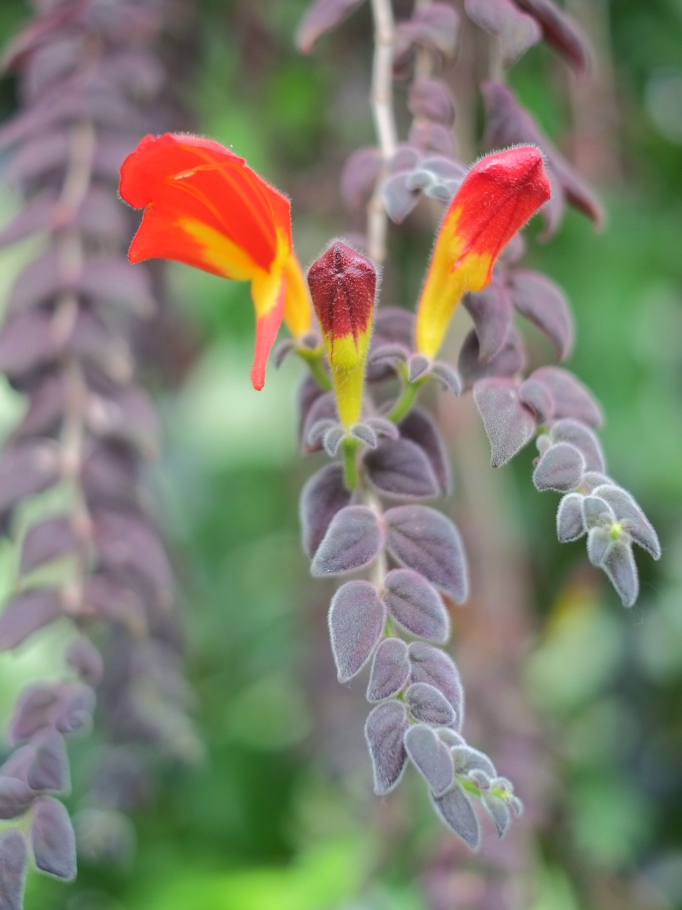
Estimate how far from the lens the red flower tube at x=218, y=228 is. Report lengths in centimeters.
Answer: about 22.7 centimeters
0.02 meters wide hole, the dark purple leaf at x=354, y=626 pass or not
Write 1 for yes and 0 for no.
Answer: 1
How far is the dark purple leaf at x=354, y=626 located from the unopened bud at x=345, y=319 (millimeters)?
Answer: about 45 millimeters
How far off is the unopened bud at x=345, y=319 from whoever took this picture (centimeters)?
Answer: about 21.4 centimeters
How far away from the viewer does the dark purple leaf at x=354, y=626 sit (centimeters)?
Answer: about 20.5 centimeters
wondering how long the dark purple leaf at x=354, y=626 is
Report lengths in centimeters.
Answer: about 1.4 centimeters
